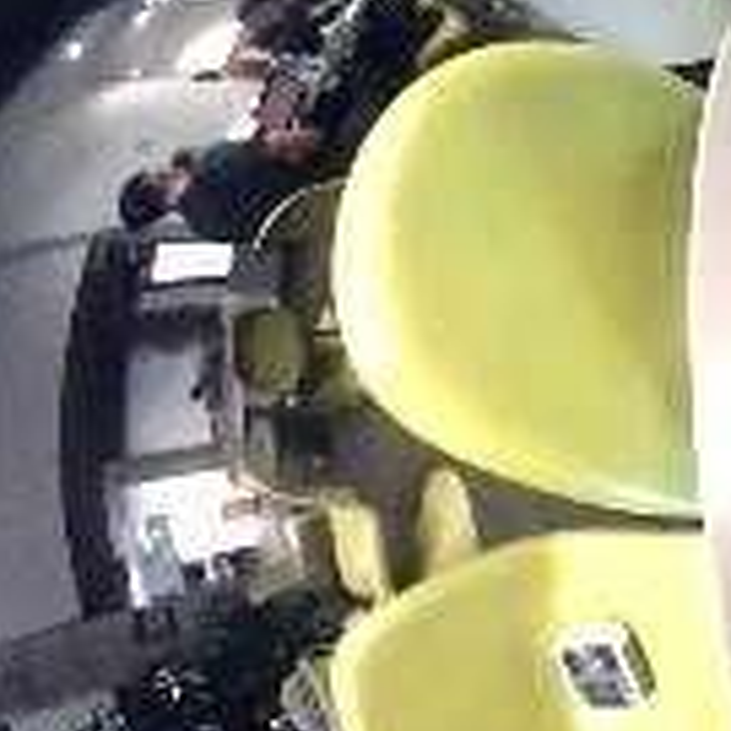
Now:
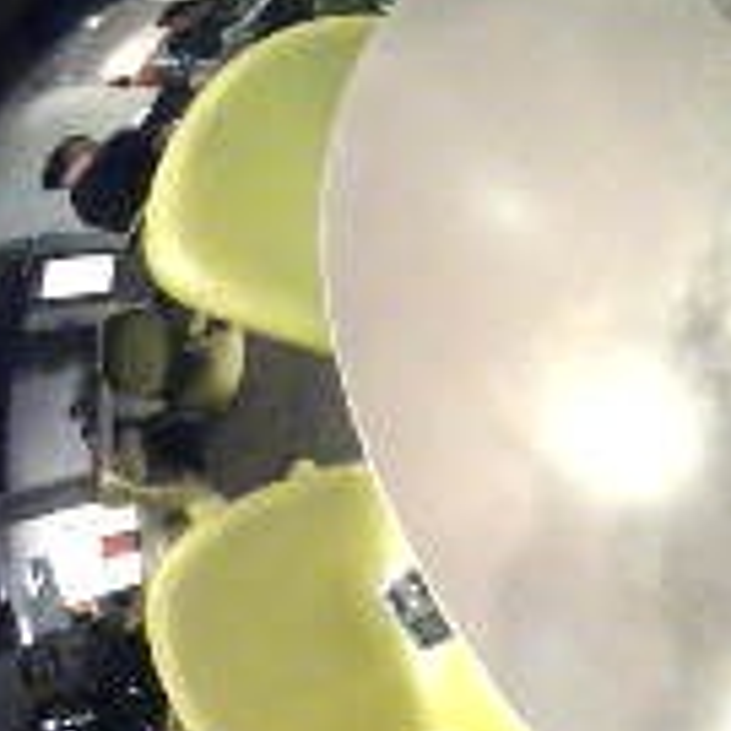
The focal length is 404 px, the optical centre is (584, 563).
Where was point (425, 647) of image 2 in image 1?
[595, 707]
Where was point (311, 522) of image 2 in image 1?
[500, 592]
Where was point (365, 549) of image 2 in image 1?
[545, 618]
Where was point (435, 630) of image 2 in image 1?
[610, 696]
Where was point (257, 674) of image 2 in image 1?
[439, 727]
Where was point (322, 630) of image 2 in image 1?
[499, 686]
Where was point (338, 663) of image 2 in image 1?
[511, 715]
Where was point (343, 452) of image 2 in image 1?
hidden
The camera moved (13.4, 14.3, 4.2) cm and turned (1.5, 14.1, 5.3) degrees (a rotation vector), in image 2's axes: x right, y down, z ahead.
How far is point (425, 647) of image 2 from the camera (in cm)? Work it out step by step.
In image 1: (595, 707)
Lens distortion: too large to triangulate
Depth ~ 64.6 cm
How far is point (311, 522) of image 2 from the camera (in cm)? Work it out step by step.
In image 1: (500, 592)
Lens distortion: too large to triangulate
Depth ~ 53.2 cm
